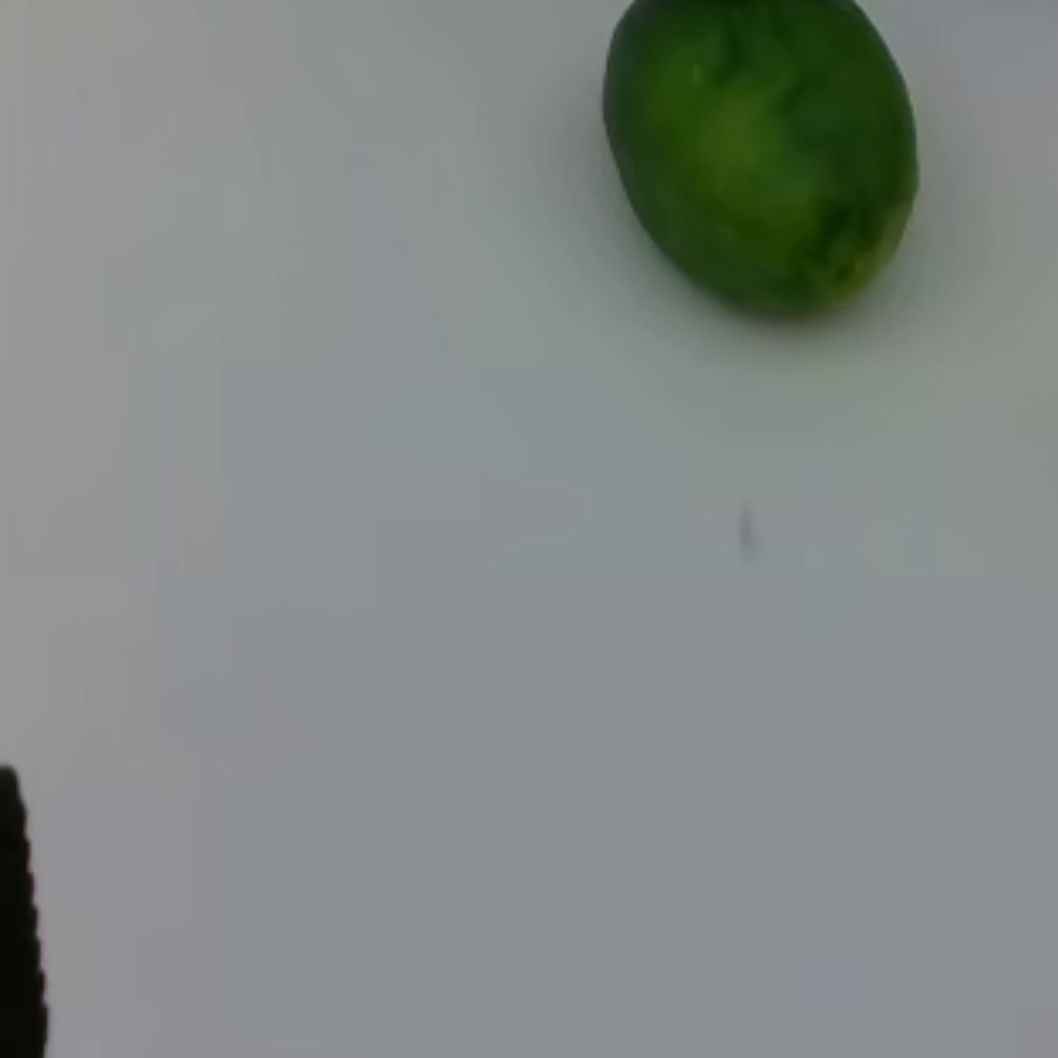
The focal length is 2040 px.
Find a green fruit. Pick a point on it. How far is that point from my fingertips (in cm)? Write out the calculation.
Where the fingertips would meet: pixel (660, 815), depth ≈ 12.4 cm
Green fruit: pixel (763, 133), depth ≈ 42.1 cm
Ahead = object depth − fingertip depth = 42.1 − 12.4 = 29.7 cm
Right of the fingertips ≈ 2.9 cm
Down from the fingertips ≈ -6.8 cm
Distance = √(ahead² + right² + down²) = √(29.7² + 2.9² + (-6.8)²) = 30.6 cm
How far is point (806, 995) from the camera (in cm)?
36.4
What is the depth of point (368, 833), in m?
0.382
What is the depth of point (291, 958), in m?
0.367
